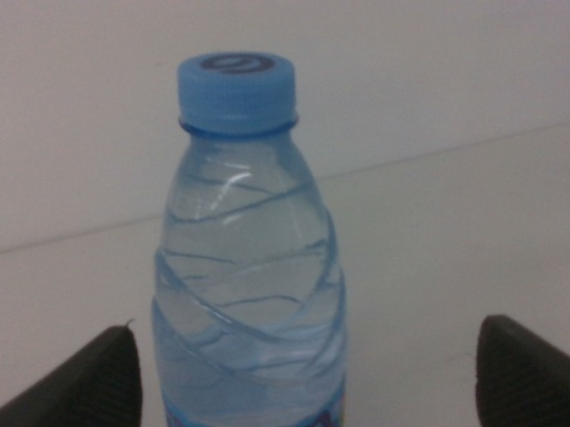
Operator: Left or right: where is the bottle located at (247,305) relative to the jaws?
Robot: I'm going with left.
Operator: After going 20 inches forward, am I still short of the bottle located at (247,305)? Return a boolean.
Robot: false
